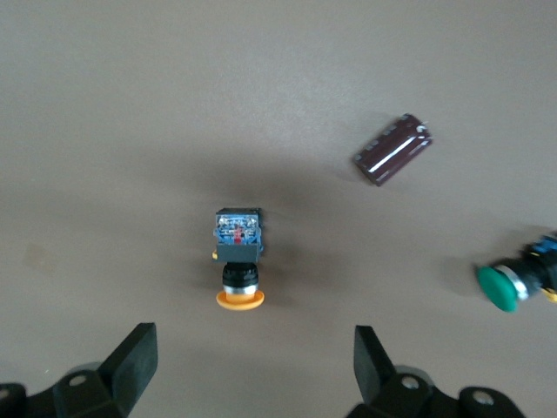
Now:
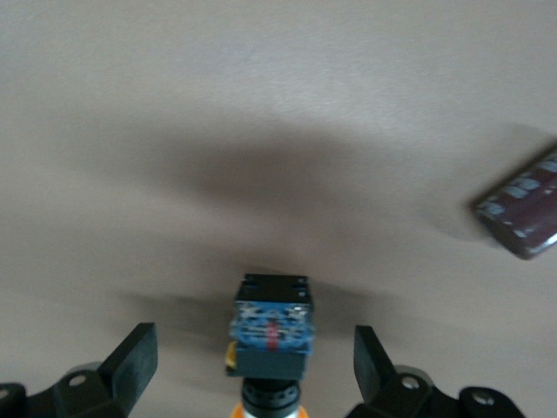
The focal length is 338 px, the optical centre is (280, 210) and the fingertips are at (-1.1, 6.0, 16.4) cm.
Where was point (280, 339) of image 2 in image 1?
[242, 237]
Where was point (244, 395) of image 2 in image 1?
[224, 277]
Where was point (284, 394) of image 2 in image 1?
[246, 272]
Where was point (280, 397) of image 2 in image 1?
[244, 274]
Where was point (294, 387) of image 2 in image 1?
[253, 270]
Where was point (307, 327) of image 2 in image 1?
[257, 229]
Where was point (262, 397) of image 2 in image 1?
[233, 274]
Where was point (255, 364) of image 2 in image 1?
[228, 253]
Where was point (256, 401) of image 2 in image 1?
[229, 277]
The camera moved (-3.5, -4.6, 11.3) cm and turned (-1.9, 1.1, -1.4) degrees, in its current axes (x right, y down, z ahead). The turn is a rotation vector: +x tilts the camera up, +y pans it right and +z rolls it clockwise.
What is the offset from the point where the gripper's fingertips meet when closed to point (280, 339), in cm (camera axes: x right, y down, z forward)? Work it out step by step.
In image 1: (242, 237)
Lens distortion: small
With the camera's turn undone = (242, 237) rotated by (1.9, -1.1, 1.4) degrees = (235, 225)
Shift in y = 225 - 339 = -114 px
Pixels from centre = 225 - 210 = 15 px
Depth = (focal length * move down - pixels from centre * move ahead) / shift = (338 * (-4.6) - 15 * 11.3) / (-114) = (-1554.8 - 169.5) / (-114) = -1724.3 / (-114) = 15.1 cm
Right of the camera = (x - centre x) * depth / focal length = (280 - 280) * 15.1 / 338 = 0.0 cm
Down from the camera = (y - centre y) * depth / focal length = (339 - 210) * 15.1 / 338 = 5.8 cm
From the fingertips = (right, down, depth) - fingertips = (0.0, 5.8, 15.1) - (-1.1, 6.0, 16.4) = (1.1, -0.2, -1.3) cm
Would the fingertips close on that exact spot? yes
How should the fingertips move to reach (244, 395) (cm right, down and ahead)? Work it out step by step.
In image 1: (224, 277)
Lens distortion: small
With the camera's turn undone = (224, 277) rotated by (1.9, -1.1, 1.4) degrees = (216, 264)
Shift in y = 264 - 395 = -131 px
Pixels from centre = 264 - 210 = 54 px
Depth = (focal length * move down - pixels from centre * move ahead) / shift = (338 * (-4.6) - 54 * 11.3) / (-131) = (-1554.8 - 610.2) / (-131) = -2165 / (-131) = 16.5 cm
Right of the camera = (x - centre x) * depth / focal length = (244 - 280) * 16.5 / 338 = -1.8 cm
Down from the camera = (y - centre y) * depth / focal length = (395 - 210) * 16.5 / 338 = 9.0 cm
From the fingertips = (right, down, depth) - fingertips = (-1.8, 9.0, 16.5) - (-1.1, 6.0, 16.4) = (-0.7, 3.0, 0.1) cm
Would the fingertips close on that exact spot? no
